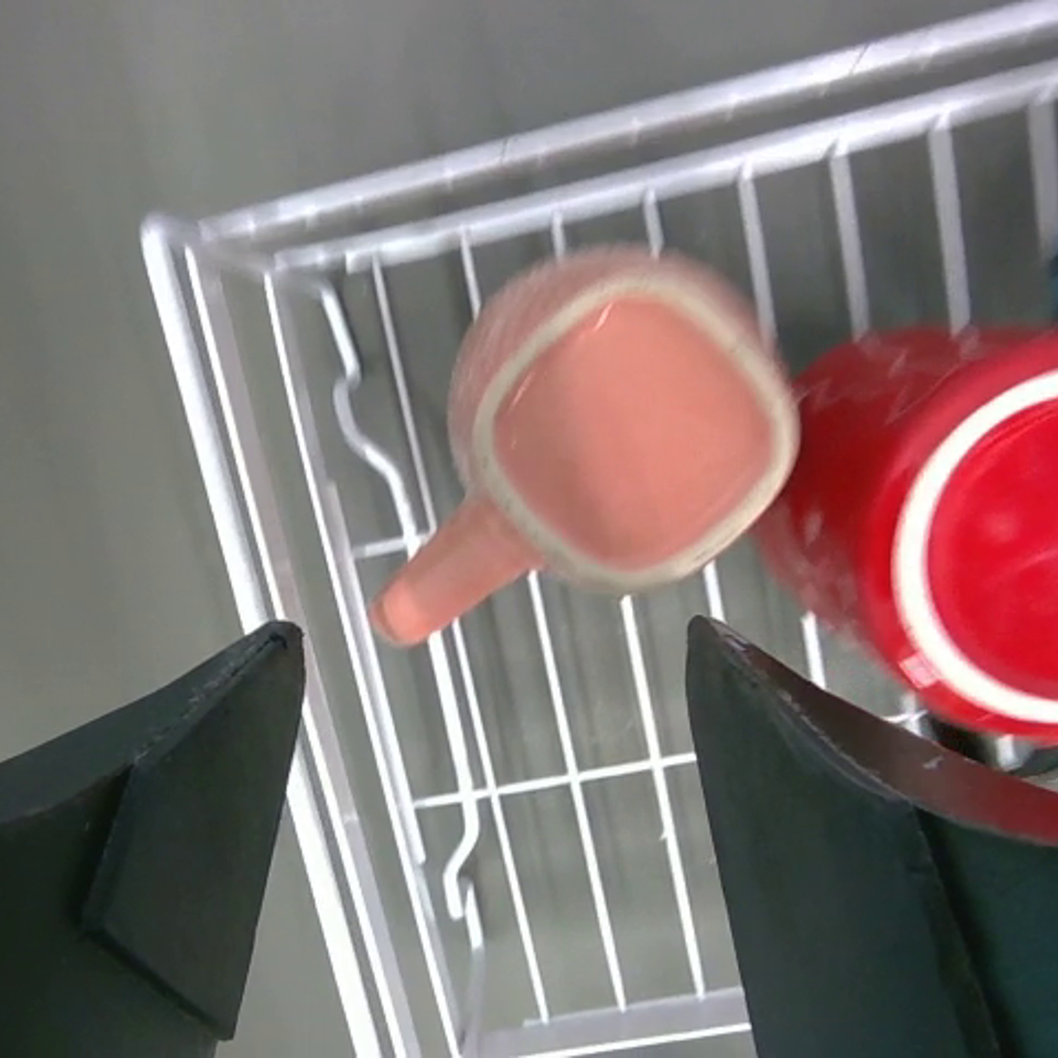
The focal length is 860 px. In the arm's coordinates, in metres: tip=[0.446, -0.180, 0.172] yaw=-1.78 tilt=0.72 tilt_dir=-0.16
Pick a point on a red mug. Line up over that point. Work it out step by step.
Red mug: pixel (975, 512)
Spot straight below the gripper: (498, 606)
Gap right in the picture ~ 0.092 m
Gap up in the picture ~ 0.020 m
Picture right, in the arm's axes = (cos(yaw), sin(yaw)) = (cos(-1.78), sin(-1.78)) = (-0.208, -0.978)
Picture up, in the arm's axes = (-sin(yaw), cos(yaw)) = (0.978, -0.208)
Move = gap right * picture right + gap up * picture up = 0.092 * (-0.208, -0.978) + 0.020 * (0.978, -0.208) = (0.000, -0.094) m
Goal = tip + move = (0.446, -0.180) + (0.000, -0.094) = (0.446, -0.274) m
Length of the move = sqrt(0.000**2 + (-0.094)**2) = 0.094 m
Lined up already (within 0.02 m)? 0.094 >= 0.02, so no
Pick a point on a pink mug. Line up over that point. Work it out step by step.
Pink mug: pixel (622, 424)
Spot straight below the gripper: (498, 606)
Gap right in the picture ~ 0.023 m
Gap up in the picture ~ 0.037 m
Picture right, in the arm's axes = (cos(yaw), sin(yaw)) = (cos(-1.78), sin(-1.78)) = (-0.208, -0.978)
Picture up, in the arm's axes = (-sin(yaw), cos(yaw)) = (0.978, -0.208)
Move = gap right * picture right + gap up * picture up = 0.023 * (-0.208, -0.978) + 0.037 * (0.978, -0.208) = (0.031, -0.030) m
Goal = tip + move = (0.446, -0.180) + (0.031, -0.030) = (0.477, -0.210) m
Length of the move = sqrt(0.031**2 + (-0.030)**2) = 0.043 m
Lined up already (within 0.02 m)? 0.043 >= 0.02, so no
